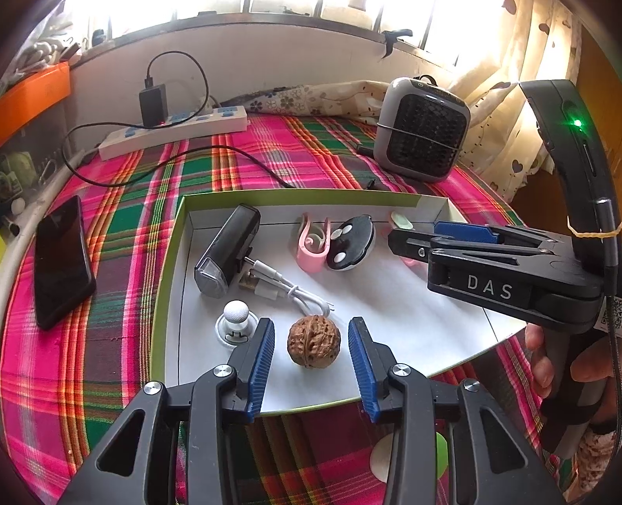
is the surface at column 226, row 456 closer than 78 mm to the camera Yes.
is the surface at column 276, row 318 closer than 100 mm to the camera No.
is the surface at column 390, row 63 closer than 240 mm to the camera No.
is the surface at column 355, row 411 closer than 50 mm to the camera No.
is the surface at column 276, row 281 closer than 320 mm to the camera Yes.
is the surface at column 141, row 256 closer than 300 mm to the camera Yes.
